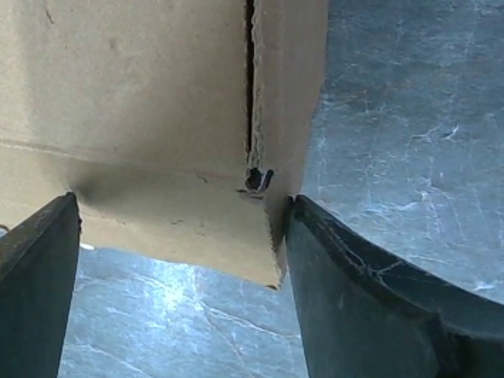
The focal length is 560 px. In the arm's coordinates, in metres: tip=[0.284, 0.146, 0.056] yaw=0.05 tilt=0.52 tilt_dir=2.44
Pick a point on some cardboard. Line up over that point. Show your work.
Cardboard: at (6, 6)
Going straight down, the gripper lands at: (180, 209)
Gap right in the image: about -0.035 m
Gap up in the image: about 0.055 m
Image right, in the arm's axes = (cos(yaw), sin(yaw)) = (cos(0.05), sin(0.05)) = (0.999, 0.050)
Image up, in the arm's axes = (-sin(yaw), cos(yaw)) = (-0.050, 0.999)
Move = gap right * image right + gap up * image up = -0.035 * (0.999, 0.050) + 0.055 * (-0.050, 0.999) = (-0.038, 0.053) m
Goal = tip + move = (0.284, 0.146) + (-0.038, 0.053) = (0.246, 0.199) m
Length of the move = sqrt((-0.038)^2 + 0.053^2) = 0.065 m
Lined up before the move (within 0.02 m)? 0.065 >= 0.02, so no
